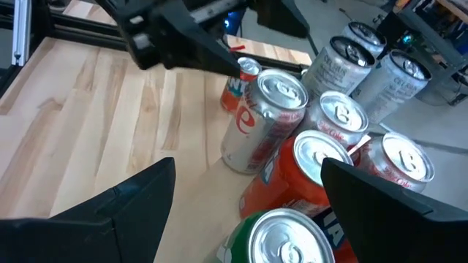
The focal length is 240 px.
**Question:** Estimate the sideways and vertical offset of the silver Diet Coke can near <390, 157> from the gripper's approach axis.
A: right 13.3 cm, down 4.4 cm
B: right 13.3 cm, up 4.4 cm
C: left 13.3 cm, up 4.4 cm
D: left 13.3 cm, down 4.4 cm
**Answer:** A

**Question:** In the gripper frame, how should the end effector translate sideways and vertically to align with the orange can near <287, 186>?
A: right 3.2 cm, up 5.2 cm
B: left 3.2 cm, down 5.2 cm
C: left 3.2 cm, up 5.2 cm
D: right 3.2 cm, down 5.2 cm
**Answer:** D

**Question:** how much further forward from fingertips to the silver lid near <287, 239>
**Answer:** 0.9 cm

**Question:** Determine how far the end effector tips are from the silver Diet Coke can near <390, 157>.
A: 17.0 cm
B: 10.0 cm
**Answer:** A

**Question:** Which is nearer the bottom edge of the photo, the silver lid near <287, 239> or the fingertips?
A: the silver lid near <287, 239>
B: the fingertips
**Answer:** A

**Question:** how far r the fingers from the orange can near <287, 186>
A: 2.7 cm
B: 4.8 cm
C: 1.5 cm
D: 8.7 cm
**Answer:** D

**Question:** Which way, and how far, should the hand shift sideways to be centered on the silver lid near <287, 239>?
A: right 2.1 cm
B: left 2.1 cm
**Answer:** A

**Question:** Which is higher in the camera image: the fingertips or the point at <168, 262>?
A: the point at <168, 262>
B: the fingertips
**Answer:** B

